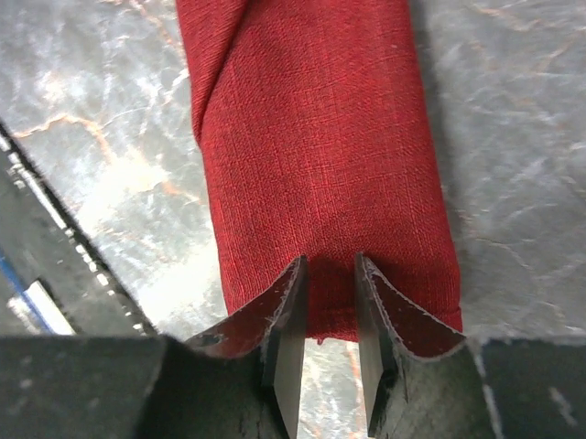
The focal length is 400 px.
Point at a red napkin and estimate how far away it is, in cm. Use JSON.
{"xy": [309, 114], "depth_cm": 13.8}
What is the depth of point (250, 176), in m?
0.145
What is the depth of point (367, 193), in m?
0.135
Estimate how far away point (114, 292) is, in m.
0.213
